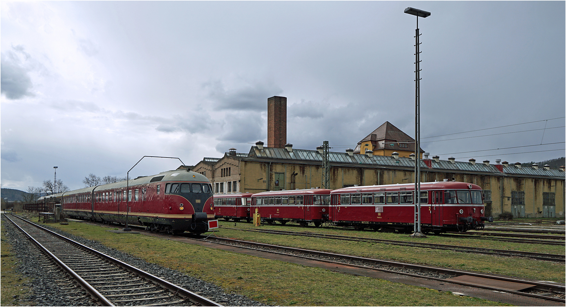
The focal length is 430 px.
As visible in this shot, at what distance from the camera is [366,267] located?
12766mm

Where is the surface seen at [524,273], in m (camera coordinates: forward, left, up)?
(11.84, -6.70, -3.33)

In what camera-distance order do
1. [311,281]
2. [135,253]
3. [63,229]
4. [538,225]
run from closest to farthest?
[311,281]
[135,253]
[63,229]
[538,225]

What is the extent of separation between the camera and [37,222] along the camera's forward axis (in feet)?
137

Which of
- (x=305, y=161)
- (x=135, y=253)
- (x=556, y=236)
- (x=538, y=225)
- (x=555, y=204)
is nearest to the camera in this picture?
(x=135, y=253)

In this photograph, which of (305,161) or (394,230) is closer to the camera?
(394,230)

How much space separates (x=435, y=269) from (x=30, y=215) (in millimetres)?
68566

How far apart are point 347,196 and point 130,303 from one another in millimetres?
23444

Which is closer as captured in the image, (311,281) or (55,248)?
(311,281)

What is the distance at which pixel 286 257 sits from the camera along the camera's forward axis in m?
15.1

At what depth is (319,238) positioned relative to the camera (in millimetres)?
22719

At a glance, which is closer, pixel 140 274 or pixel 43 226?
pixel 140 274

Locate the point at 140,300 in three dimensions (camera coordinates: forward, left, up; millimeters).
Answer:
(8422, 2800, -2903)

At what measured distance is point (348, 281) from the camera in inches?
407

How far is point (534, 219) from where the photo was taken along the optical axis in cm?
6147

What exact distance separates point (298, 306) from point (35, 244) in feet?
53.9

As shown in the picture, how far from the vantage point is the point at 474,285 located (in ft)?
33.0

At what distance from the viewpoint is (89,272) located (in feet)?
38.2

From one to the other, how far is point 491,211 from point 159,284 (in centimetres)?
6354

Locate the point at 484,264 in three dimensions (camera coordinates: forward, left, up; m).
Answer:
(13.39, -6.30, -3.49)

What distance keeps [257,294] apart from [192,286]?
1589mm

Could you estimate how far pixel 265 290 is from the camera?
920 centimetres

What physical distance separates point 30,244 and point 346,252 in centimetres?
1457
